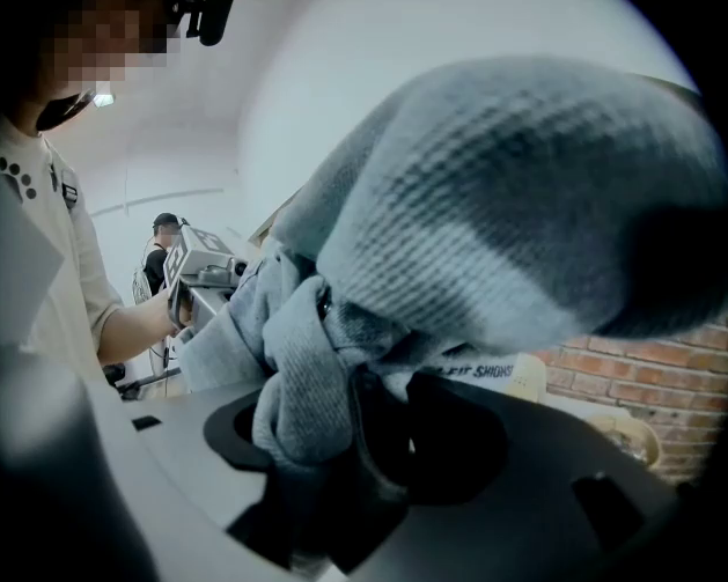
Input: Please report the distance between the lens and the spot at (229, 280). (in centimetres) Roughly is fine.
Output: Roughly 18 cm.
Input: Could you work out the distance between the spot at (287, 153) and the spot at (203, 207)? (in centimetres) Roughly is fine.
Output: Roughly 174 cm.
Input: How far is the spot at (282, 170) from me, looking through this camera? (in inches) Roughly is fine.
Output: Roughly 29 in.
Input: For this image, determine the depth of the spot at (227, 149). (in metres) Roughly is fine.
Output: Roughly 1.49 m.
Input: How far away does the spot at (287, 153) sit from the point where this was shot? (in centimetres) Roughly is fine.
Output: Roughly 68 cm.
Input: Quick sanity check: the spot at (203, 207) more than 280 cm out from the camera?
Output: No.
